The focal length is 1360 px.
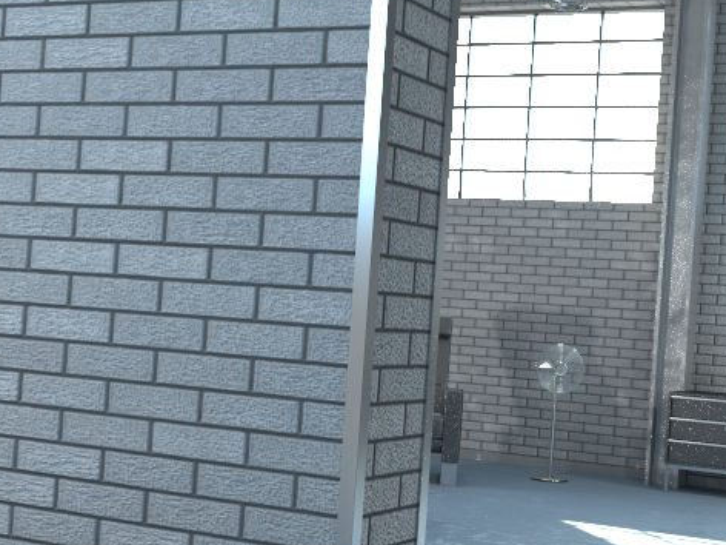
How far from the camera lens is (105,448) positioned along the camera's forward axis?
9.45 ft

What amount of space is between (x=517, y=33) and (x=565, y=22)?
15.9 inches

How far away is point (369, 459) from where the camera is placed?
8.63 ft

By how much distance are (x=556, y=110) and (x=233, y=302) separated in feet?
26.3

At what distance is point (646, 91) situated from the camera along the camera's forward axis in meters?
10.1

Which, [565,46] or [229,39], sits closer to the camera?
[229,39]

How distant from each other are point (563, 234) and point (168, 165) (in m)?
7.57

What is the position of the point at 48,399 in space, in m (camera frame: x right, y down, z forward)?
(-0.67, 0.27, 2.96)

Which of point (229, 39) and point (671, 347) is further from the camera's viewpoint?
point (671, 347)

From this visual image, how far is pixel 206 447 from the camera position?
276 cm

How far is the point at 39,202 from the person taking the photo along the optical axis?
9.85 feet

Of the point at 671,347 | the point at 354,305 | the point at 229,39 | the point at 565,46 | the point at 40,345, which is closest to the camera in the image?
the point at 354,305

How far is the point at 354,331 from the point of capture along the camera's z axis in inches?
102

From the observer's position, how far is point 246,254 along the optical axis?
2732 mm

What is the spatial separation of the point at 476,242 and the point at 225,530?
26.0ft

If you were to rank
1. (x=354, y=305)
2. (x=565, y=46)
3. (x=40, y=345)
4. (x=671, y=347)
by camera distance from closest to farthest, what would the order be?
(x=354, y=305) → (x=40, y=345) → (x=671, y=347) → (x=565, y=46)

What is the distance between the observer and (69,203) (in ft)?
9.72

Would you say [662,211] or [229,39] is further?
[662,211]

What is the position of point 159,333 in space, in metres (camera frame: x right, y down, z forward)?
(-0.41, 0.12, 2.83)

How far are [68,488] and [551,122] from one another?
800cm

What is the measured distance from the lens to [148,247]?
9.36ft

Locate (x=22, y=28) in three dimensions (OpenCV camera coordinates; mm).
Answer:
(-736, -529, 3052)

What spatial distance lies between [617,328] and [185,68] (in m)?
7.48
